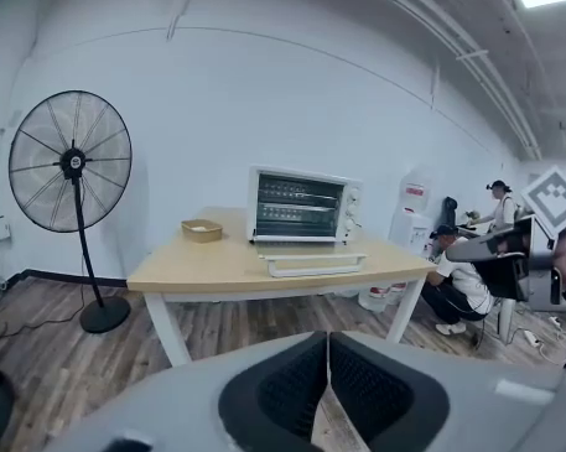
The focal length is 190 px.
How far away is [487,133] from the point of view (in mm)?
1816

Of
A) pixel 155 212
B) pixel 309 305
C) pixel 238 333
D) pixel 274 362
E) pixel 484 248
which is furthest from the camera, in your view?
pixel 309 305

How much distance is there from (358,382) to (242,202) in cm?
143.4

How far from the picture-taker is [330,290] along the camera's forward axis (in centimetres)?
50.1

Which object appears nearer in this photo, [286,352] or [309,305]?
[286,352]

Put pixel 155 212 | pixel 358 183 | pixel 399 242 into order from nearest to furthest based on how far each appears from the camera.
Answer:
1. pixel 358 183
2. pixel 155 212
3. pixel 399 242

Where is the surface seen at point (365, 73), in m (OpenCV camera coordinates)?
(0.680, -1.440, 1.370)

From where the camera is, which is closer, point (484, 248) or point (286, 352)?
point (286, 352)

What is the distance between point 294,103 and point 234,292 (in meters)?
1.442

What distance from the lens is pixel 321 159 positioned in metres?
1.484

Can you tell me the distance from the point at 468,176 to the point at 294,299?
304.1 centimetres

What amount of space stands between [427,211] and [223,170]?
2.271 m

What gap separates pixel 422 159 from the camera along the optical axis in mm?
1692

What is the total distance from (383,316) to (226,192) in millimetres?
1620

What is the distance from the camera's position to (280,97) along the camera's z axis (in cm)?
131.1

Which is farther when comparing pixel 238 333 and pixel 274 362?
pixel 238 333

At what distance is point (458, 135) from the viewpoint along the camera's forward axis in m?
1.729

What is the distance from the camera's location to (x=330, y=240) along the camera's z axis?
71.7 cm

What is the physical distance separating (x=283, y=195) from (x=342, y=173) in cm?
107.6

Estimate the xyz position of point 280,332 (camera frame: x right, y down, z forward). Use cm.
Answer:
(-4.2, 74.2, 120.5)

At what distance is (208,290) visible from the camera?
1.378 feet

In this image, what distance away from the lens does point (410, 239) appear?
62.26 inches

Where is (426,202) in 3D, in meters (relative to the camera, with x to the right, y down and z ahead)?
(1.450, -0.274, 1.558)
